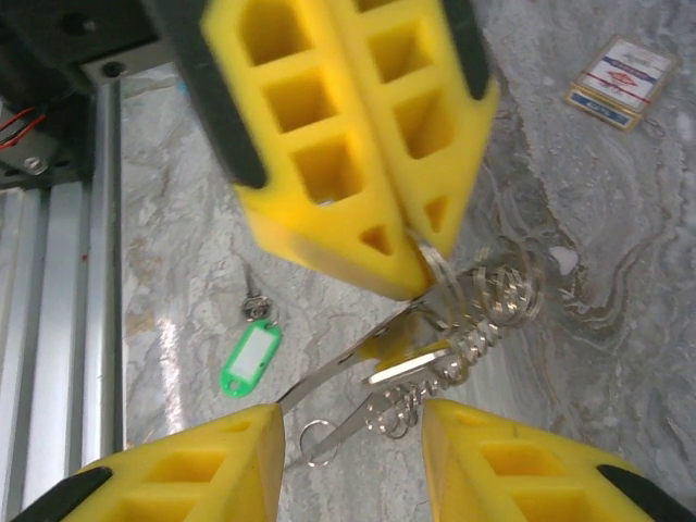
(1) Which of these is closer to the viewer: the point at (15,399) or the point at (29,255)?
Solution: point at (15,399)
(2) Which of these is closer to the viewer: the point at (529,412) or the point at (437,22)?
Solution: point at (437,22)
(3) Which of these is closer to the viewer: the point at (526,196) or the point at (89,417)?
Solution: point at (89,417)
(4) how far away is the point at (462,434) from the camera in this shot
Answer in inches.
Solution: 2.9
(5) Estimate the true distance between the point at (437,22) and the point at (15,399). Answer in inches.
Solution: 11.6
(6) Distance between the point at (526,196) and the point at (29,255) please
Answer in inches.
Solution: 13.9
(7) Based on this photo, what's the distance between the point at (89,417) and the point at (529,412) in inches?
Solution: 9.9
